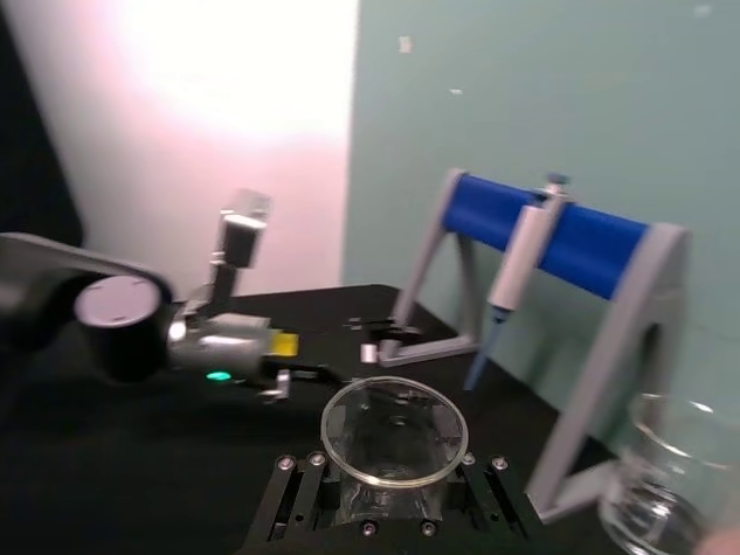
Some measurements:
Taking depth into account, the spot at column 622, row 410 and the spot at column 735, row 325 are 15.5 centimeters apart.
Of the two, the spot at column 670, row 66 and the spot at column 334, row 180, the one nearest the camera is the spot at column 670, row 66.
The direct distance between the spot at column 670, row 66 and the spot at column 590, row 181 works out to 13.0 centimeters.
